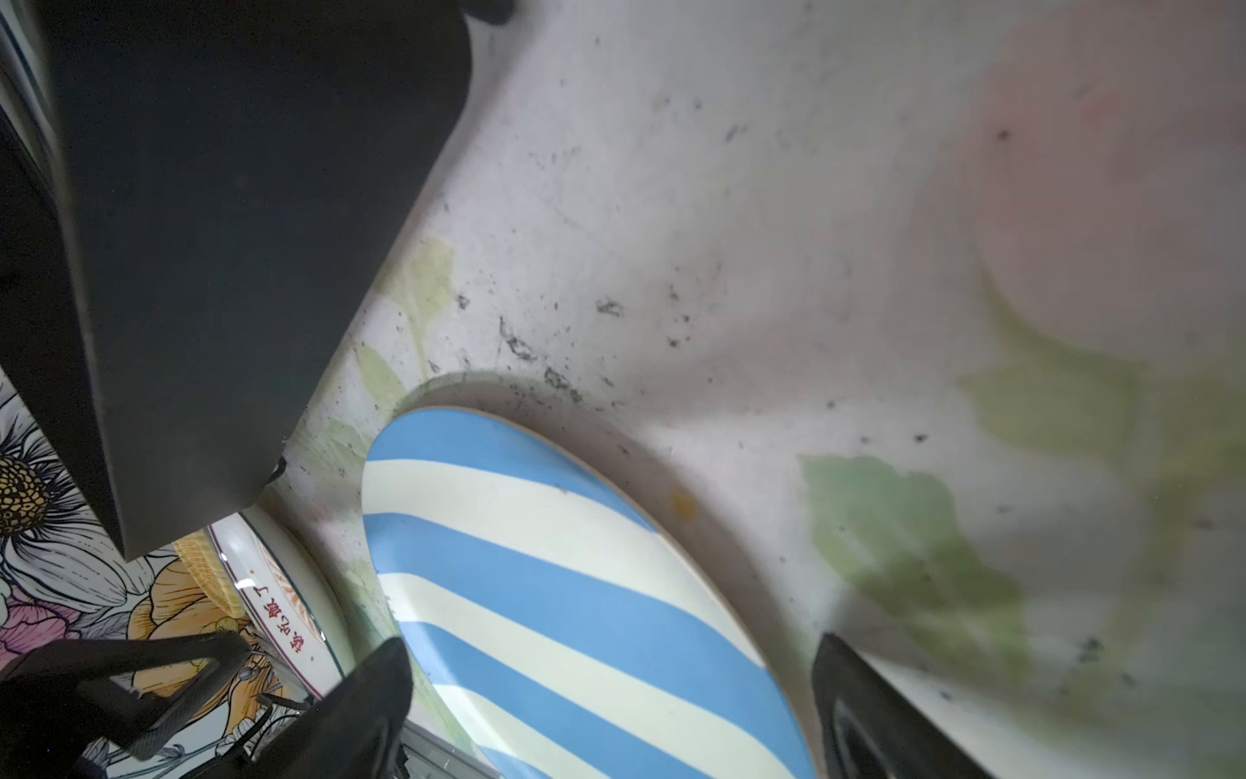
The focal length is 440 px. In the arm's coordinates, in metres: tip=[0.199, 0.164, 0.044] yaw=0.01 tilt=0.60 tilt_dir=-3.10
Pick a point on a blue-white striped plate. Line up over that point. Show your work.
Blue-white striped plate: at (590, 661)
Where the gripper would land: (664, 576)
Gap right in the picture ~ -0.025 m
Gap up in the picture ~ -0.052 m
Picture right, in the arm's axes = (cos(yaw), sin(yaw)) = (cos(0.01), sin(0.01)) = (1.000, 0.010)
Picture up, in the arm's axes = (-sin(yaw), cos(yaw)) = (-0.010, 1.000)
Move = gap right * picture right + gap up * picture up = -0.025 * (1.000, 0.010) + (-0.052) * (-0.010, 1.000) = (-0.024, -0.052) m
Target = tip + move = (0.199, 0.164) + (-0.024, -0.052) = (0.175, 0.112) m
Distance to move = sqrt((-0.024)**2 + (-0.052)**2) = 0.057 m
Already lined up (within 0.02 m)? 0.057 >= 0.02, so no
